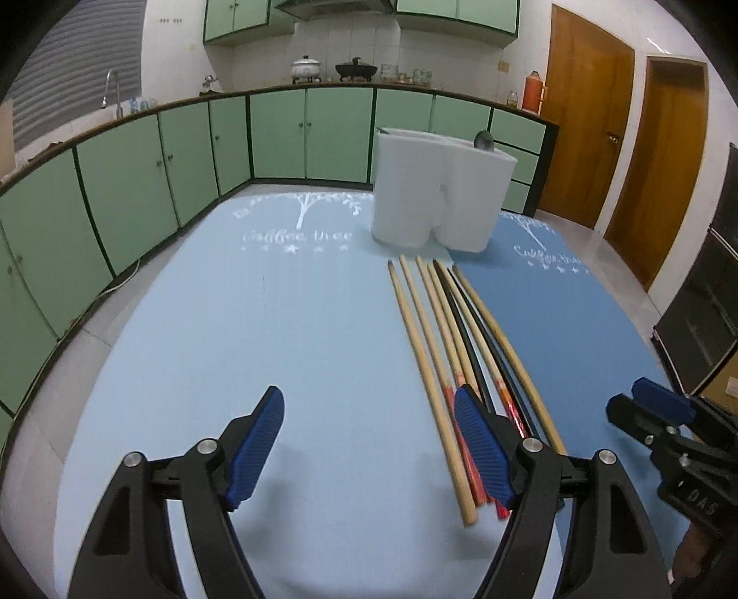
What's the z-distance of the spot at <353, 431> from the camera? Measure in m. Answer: 0.155 metres
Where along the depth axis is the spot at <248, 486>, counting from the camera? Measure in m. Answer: 0.068 metres
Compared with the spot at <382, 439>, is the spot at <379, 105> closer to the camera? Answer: No
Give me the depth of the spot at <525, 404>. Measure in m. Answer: 0.173 metres
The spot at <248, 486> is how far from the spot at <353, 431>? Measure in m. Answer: 0.093 metres
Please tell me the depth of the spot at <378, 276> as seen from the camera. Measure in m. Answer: 0.265 metres
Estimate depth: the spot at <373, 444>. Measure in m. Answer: 0.150 metres
